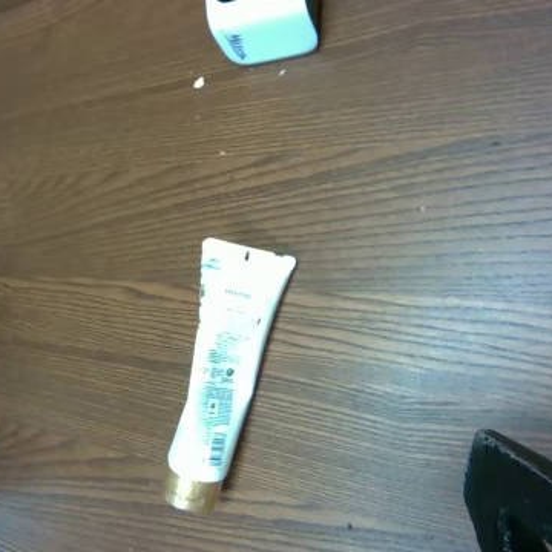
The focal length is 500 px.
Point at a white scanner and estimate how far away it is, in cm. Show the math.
Position in the image: (262, 28)
Opposite edges: (210, 32), (318, 32)
Size in the image = 318 - 210 = 108 px
Physical size: about 9.3 cm
Depth = focal length * physical size / size in the image = 500 * 9.3 / 108 = 43.1 cm
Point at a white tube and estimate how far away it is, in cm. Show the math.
Position in the image: (230, 361)
Opposite edges: (189, 509), (250, 246)
Size in the image = sqrt((250 - 189)^2 + (509 - 246)^2) = 270 px
Physical size: about 21.3 cm
Depth = focal length * physical size / size in the image = 500 * 21.3 / 270 = 39.4 cm
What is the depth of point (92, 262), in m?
0.533
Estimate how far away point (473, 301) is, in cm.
34.9
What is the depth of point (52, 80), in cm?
62.0
